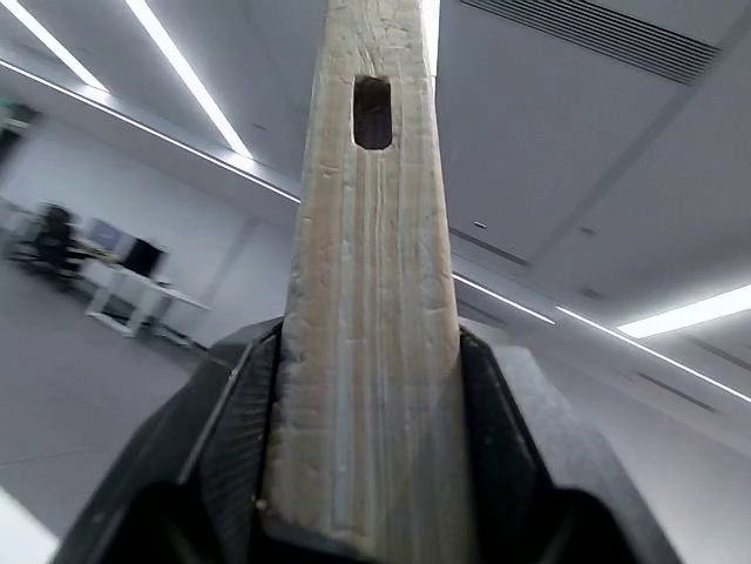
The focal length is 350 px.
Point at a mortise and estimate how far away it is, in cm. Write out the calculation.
Pixel: (372, 112)
Edges: (352, 113), (391, 112)
Apparent span = √((391 - 352)² + (113 - 112)²) = 39 px
Physical span ≈ 1.2 cm
Depth = focal length · physical span / apparent span = 350 · 1.2 / 39 = 10.8 cm
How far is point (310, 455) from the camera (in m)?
0.07
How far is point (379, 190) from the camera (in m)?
0.10
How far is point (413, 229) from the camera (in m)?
0.09
